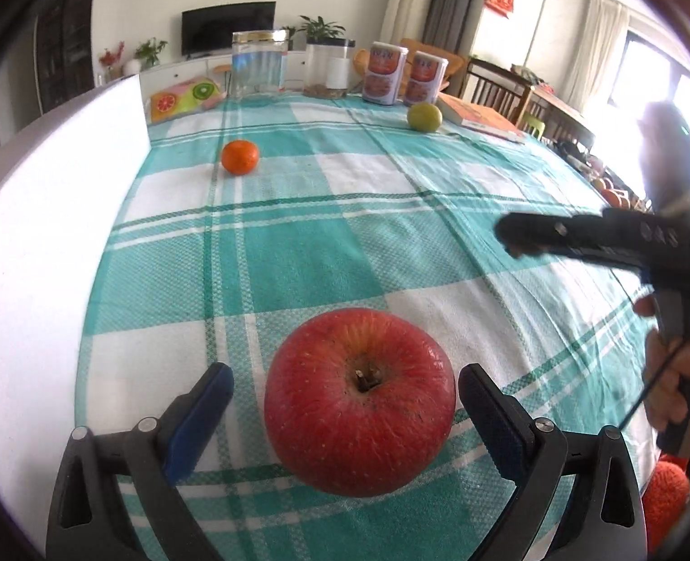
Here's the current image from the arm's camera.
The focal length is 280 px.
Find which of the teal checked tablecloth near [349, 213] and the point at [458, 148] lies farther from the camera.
The point at [458, 148]
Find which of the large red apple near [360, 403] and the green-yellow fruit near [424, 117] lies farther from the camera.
The green-yellow fruit
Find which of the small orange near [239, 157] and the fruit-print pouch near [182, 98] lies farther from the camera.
The fruit-print pouch
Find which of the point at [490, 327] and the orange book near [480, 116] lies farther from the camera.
The orange book near [480, 116]
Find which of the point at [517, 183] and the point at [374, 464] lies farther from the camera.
The point at [517, 183]
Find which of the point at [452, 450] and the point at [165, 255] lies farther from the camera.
The point at [165, 255]
